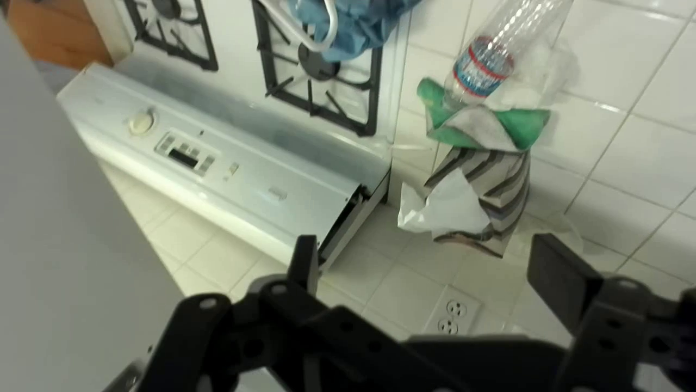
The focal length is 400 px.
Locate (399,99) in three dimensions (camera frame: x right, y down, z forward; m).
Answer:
(0.083, -0.172, 0.689)

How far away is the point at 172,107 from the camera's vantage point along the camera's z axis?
83.0cm

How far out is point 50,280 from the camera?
29.0cm

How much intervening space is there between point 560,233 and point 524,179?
0.478ft

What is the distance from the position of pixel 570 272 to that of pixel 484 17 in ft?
1.592

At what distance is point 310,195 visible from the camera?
706mm

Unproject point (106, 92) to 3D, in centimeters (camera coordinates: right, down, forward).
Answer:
(-52.9, -23.0, 86.5)

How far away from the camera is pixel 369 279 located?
748mm

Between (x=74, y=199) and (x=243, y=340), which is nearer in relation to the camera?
(x=243, y=340)

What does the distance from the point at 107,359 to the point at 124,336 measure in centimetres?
2.1

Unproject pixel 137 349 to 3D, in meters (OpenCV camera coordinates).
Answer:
(-0.189, 0.134, 0.354)

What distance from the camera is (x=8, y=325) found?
0.274 meters

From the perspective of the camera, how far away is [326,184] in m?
0.713

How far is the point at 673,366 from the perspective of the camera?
0.114m

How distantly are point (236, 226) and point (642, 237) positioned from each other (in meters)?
0.652

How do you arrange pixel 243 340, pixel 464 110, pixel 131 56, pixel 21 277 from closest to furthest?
pixel 243 340 < pixel 21 277 < pixel 464 110 < pixel 131 56

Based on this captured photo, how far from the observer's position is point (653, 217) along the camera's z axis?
1.846ft

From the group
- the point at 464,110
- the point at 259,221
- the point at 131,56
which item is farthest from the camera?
the point at 131,56

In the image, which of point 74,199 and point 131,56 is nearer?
point 74,199

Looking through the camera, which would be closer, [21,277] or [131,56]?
[21,277]

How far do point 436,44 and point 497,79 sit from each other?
0.114 m

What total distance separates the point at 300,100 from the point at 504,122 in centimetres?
41.7

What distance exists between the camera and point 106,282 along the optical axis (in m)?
0.323
